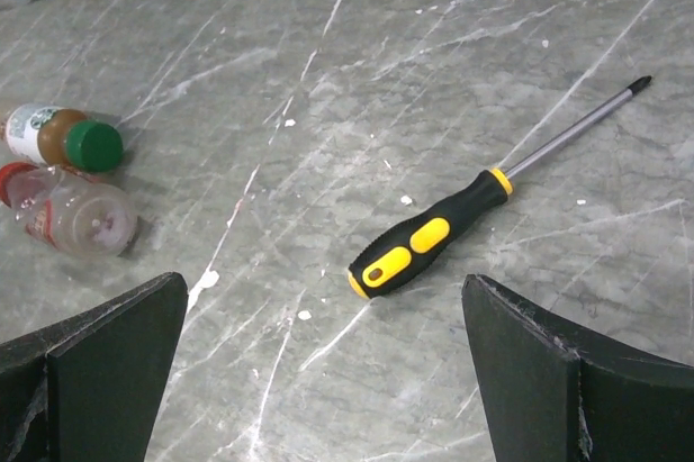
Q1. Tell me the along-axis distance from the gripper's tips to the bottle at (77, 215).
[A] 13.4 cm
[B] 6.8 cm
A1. [A]

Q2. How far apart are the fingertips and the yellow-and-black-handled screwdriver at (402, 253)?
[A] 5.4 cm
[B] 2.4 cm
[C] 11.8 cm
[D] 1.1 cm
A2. [C]

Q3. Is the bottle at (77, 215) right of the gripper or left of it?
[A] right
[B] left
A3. [B]

